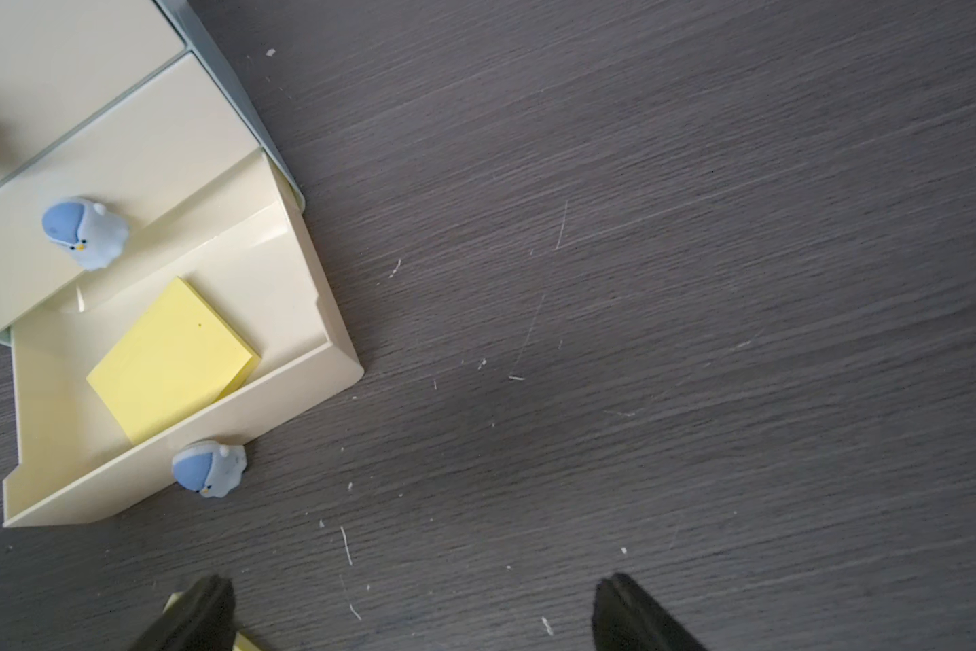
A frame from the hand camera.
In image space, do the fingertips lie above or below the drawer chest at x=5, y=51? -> Below.
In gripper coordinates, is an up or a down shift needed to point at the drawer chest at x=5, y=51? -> Up.
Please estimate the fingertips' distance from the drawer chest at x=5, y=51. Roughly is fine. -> Roughly 8 inches.
